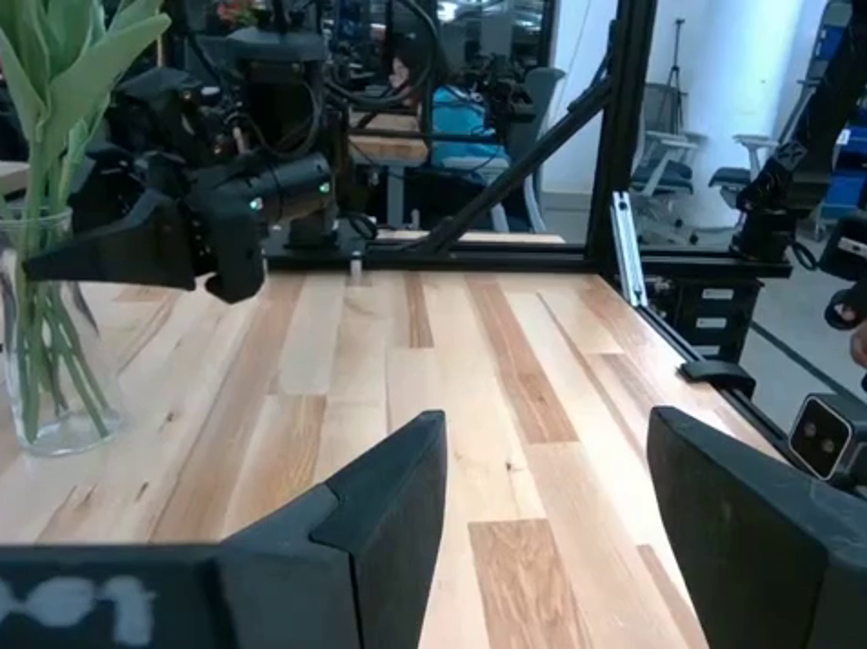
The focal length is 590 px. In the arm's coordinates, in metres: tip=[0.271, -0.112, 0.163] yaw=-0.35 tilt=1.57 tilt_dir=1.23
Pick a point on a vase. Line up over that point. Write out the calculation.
Vase: pixel (66, 397)
Going straight down, the gripper lands: below the picture
Gap right in the picture ≈ -0.261 m
Gap up in the picture ≈ 0.220 m
Picture right, in the arm's axes = (cos(yaw), sin(yaw)) = (cos(-0.35), sin(-0.35)) = (0.939, -0.343)
Picture up, in the arm's axes = (-sin(yaw), cos(yaw)) = (0.343, 0.939)
Move = gap right × picture right + gap up × picture up = -0.261 × (0.939, -0.343) + 0.220 × (0.343, 0.939) = (-0.170, 0.296) m
Target = tip + move = (0.271, -0.112) + (-0.170, 0.296) = (0.101, 0.184) m
Distance to move = √((-0.170)² + 0.296²) = 0.341 m
Lined up before moving (within 0.02 m)? 0.341 ≥ 0.02, so no
